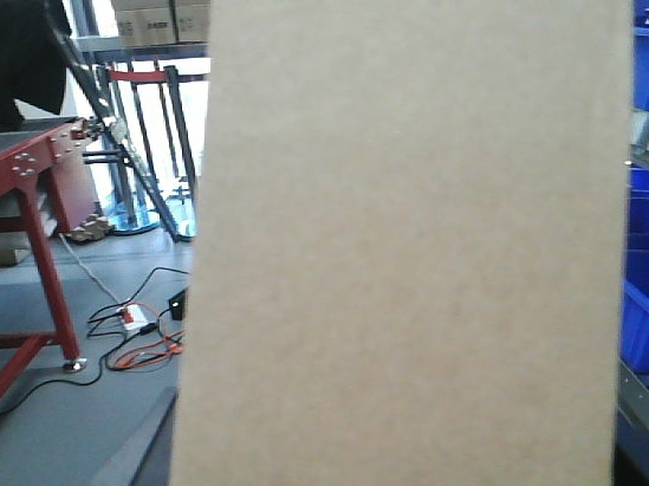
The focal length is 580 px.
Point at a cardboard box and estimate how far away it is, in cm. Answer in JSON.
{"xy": [397, 272], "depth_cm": 7.1}
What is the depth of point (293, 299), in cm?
7.2
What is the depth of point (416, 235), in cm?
7.1
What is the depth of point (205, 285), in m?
0.072
